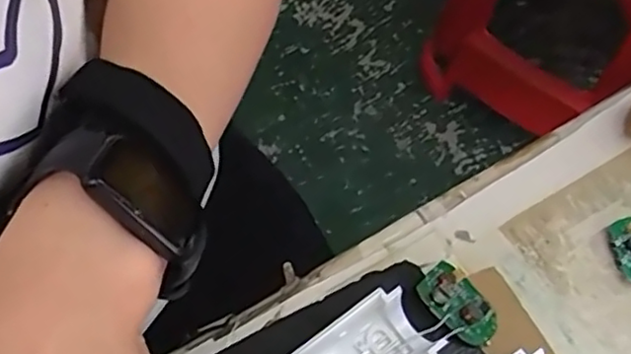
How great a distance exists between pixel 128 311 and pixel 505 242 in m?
0.161

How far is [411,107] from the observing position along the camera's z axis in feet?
3.780

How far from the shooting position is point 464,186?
0.972 feet

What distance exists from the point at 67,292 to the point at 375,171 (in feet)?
3.050

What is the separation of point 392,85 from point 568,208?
904mm

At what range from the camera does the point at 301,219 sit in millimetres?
488

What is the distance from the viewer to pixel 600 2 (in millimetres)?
1166

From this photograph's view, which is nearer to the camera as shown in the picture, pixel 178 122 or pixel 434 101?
pixel 178 122

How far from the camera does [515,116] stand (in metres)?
1.016

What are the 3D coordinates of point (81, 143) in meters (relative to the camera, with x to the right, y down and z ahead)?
(-0.078, -0.011, 0.215)

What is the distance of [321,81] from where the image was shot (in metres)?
1.188

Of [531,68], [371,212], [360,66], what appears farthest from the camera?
[360,66]

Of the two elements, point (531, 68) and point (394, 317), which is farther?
point (531, 68)

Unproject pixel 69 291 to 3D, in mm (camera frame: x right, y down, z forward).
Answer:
(-73, 34, 191)

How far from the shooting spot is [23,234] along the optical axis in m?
0.201

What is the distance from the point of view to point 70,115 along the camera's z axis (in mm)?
229

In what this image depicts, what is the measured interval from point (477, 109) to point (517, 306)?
91.6 cm

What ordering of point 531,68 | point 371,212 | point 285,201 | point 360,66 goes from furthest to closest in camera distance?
point 360,66 > point 371,212 > point 531,68 > point 285,201

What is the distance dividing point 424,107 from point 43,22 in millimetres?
970

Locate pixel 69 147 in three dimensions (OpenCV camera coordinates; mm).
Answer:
(-82, -10, 215)

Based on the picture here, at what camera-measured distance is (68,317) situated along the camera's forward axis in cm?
18.9

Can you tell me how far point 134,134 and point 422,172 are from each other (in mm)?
906

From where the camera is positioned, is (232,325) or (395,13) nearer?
(232,325)
